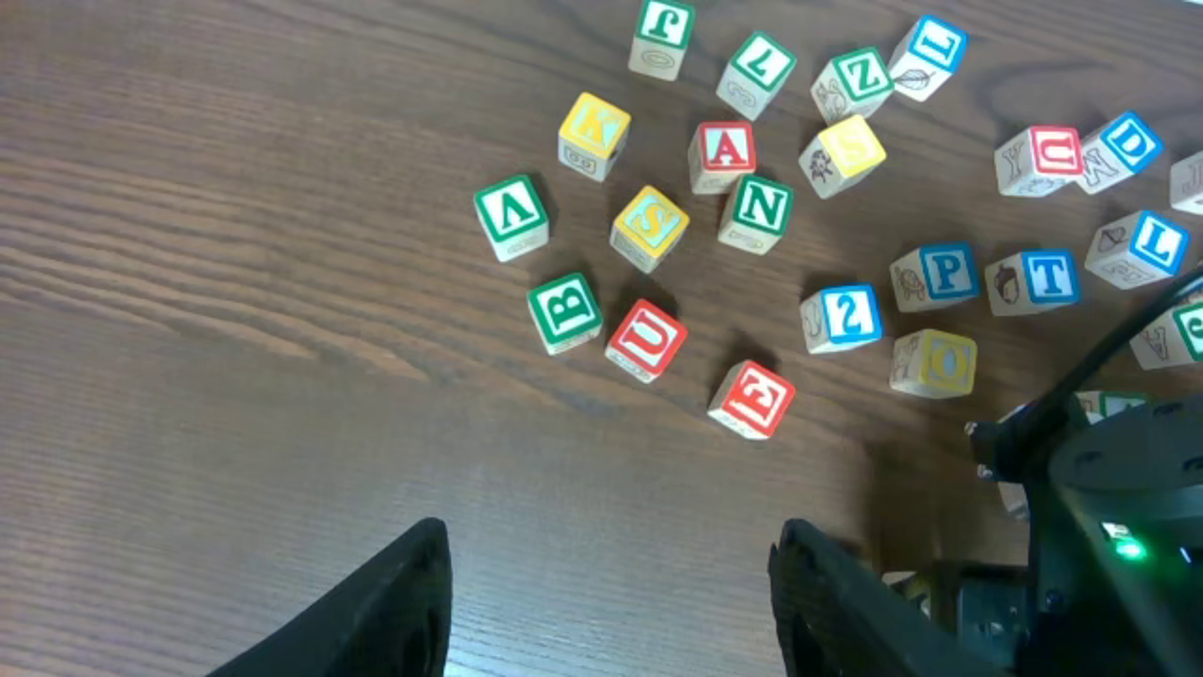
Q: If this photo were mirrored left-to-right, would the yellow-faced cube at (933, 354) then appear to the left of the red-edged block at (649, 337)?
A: Yes
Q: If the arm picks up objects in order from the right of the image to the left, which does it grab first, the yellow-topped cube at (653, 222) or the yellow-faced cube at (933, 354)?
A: The yellow-faced cube
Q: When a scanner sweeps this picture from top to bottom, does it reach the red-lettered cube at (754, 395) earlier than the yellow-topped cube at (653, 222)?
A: No
